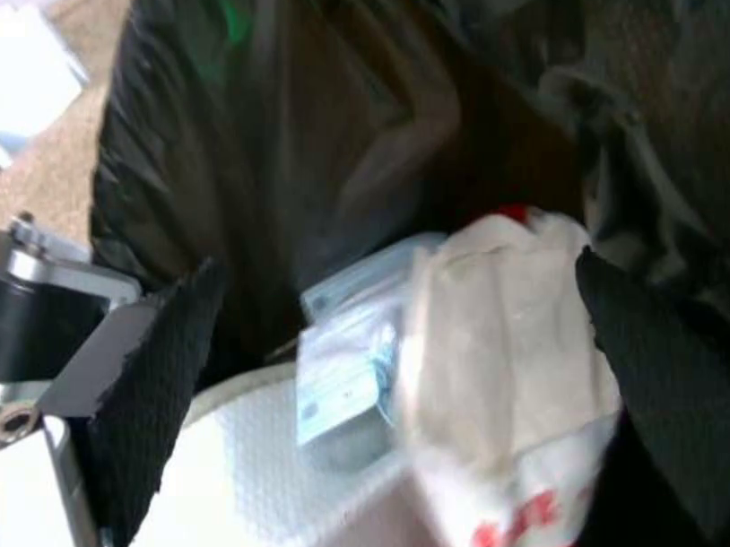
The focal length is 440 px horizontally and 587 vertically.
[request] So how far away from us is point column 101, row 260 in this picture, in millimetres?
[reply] 191 mm
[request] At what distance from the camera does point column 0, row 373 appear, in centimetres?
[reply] 14.1 cm
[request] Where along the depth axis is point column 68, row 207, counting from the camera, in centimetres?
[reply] 56.5 cm
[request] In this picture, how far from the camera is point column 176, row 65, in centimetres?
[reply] 15.0 cm
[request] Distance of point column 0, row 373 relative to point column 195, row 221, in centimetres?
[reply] 7.3 cm
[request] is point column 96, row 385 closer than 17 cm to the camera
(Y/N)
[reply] Y
